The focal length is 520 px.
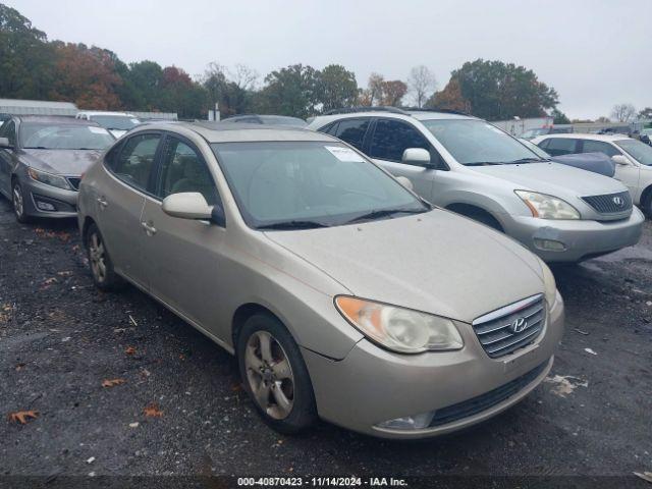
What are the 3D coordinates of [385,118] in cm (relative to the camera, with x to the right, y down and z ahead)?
(75, -158, 650)

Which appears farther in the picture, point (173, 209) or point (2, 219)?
point (2, 219)

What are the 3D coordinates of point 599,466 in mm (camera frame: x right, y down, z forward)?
(1436, 1163, 2711)

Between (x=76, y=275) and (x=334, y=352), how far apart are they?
4.18 meters

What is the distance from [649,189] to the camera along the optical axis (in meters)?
9.91

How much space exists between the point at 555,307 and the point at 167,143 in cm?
303

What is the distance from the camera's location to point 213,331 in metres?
3.39

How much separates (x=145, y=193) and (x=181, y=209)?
107 centimetres

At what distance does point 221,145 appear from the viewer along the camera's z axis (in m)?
3.67

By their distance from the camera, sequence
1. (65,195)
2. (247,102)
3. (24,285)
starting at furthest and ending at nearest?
(247,102), (65,195), (24,285)

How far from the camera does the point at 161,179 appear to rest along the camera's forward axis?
3965 millimetres

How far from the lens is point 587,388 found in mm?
3486

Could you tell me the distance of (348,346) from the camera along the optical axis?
2.42m

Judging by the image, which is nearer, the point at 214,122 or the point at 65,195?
the point at 214,122

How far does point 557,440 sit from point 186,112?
2653 inches

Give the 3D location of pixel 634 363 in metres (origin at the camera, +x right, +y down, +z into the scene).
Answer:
(2.30, 0.89, 3.85)

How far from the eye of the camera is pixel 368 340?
7.92 ft

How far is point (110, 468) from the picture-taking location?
266 centimetres

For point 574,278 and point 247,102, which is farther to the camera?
point 247,102

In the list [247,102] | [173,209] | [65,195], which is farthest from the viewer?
[247,102]

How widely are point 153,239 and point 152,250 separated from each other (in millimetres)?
86

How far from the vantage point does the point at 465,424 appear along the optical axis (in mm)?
2520

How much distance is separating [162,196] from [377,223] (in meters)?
1.66
